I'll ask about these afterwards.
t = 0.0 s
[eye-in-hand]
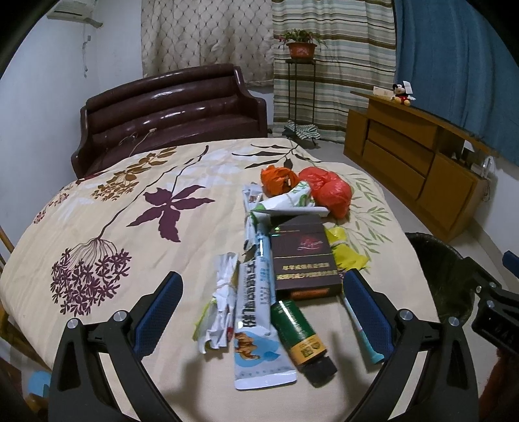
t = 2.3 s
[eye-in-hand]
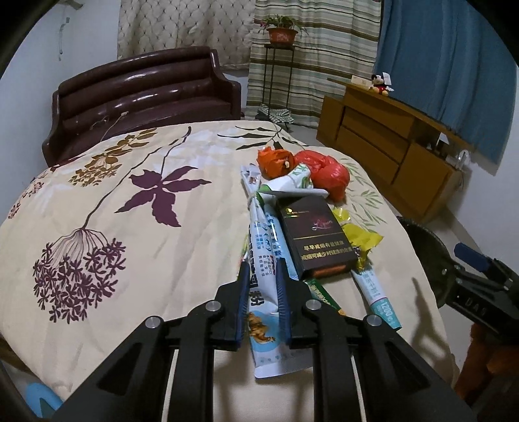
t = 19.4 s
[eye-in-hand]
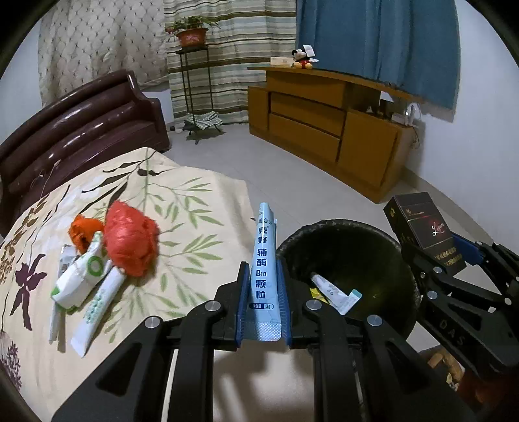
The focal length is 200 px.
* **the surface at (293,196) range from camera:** 116.3 cm.
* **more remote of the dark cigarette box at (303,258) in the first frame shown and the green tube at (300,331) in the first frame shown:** The dark cigarette box.
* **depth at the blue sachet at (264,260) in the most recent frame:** 11.6 cm.
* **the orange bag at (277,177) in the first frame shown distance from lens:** 25.8 cm.
